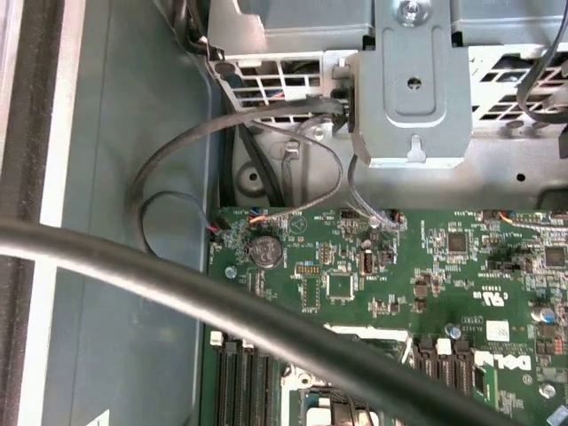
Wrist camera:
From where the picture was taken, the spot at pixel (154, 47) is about 16.1 cm away.
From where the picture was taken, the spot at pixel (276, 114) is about 16.1 cm away.
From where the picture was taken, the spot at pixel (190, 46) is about 18.1 cm away.
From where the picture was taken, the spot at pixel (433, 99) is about 15.1 cm away.
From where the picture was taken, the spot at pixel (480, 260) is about 22.0 cm away.
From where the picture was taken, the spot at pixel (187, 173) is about 20.7 cm away.
